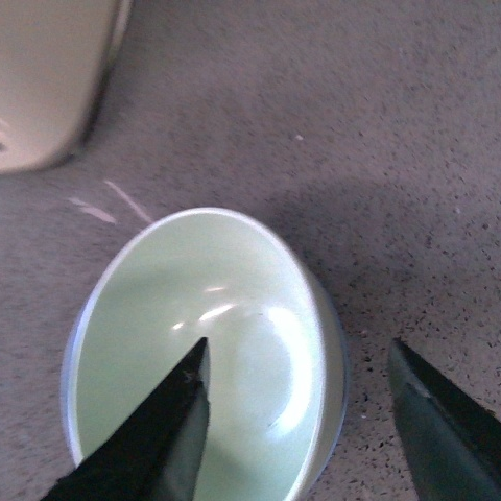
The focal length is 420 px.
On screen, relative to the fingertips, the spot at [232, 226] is higher.
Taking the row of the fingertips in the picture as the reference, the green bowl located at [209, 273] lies above it.
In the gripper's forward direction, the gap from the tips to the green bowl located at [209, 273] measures 124 mm.
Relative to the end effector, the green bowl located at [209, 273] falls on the left.
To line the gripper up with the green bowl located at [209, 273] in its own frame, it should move 36 mm to the left and 58 mm down.
